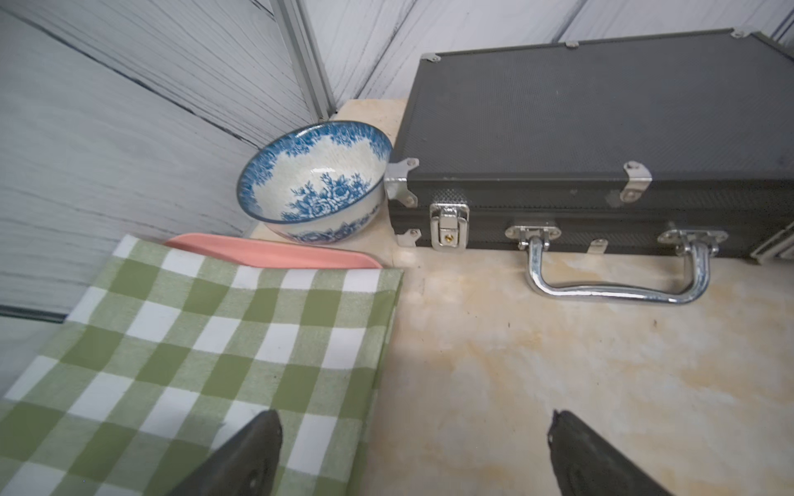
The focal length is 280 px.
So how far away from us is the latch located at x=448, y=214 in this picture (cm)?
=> 17.4 cm
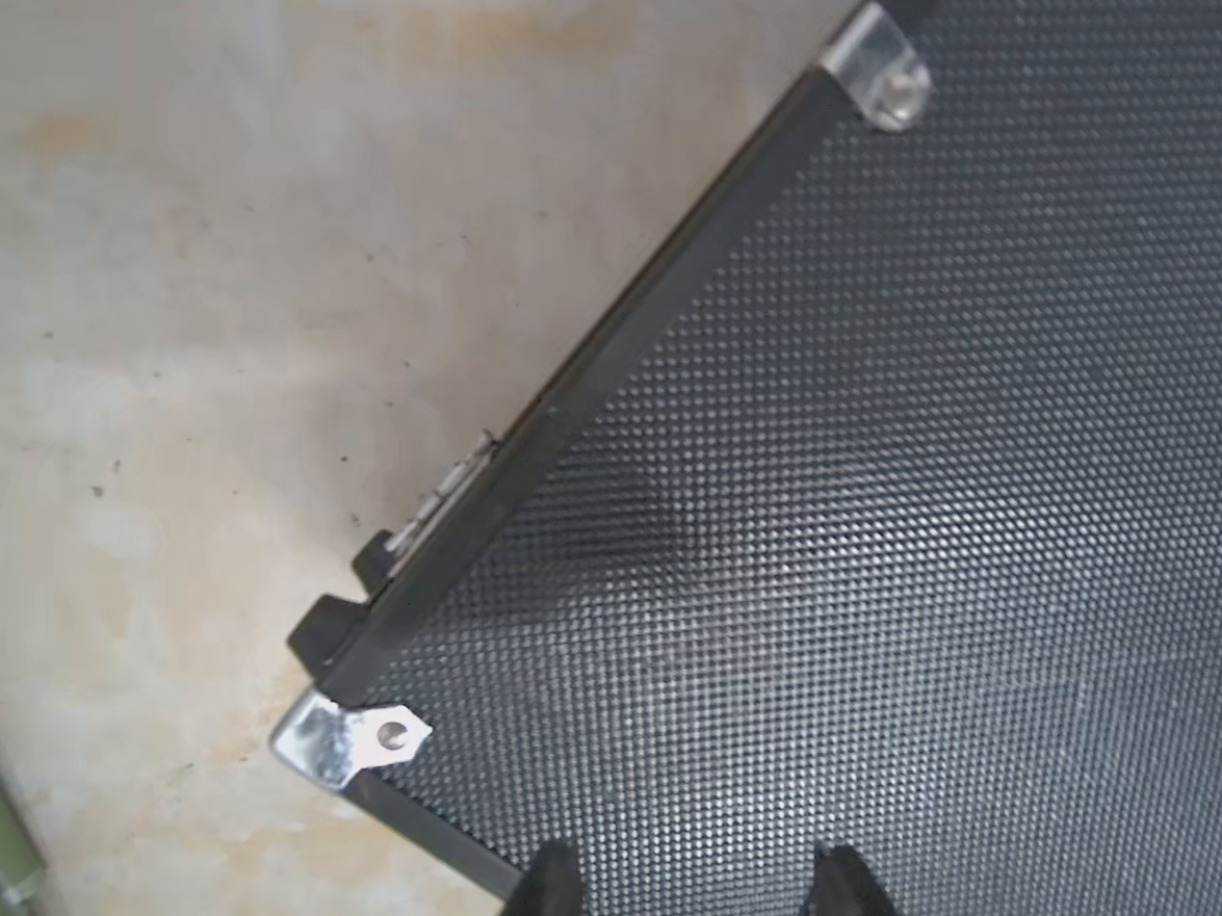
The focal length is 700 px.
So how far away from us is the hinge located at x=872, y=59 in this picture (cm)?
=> 10.3 cm
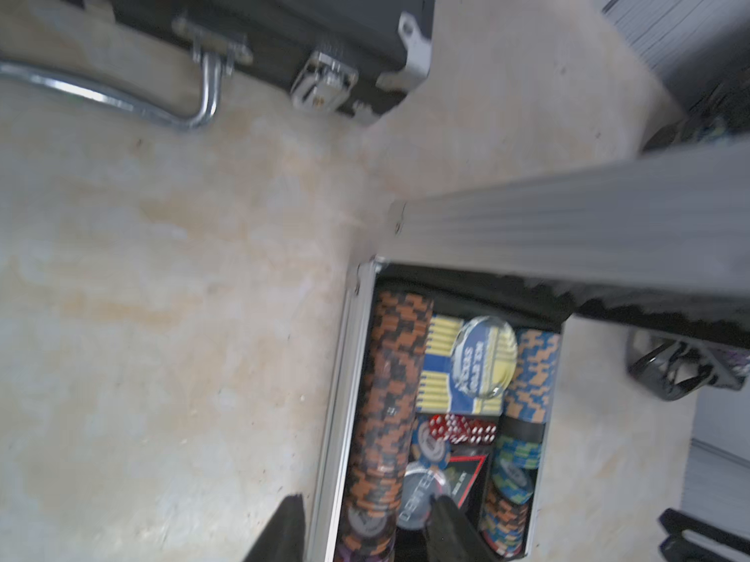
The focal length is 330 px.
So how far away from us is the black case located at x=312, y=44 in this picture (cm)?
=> 15.9 cm
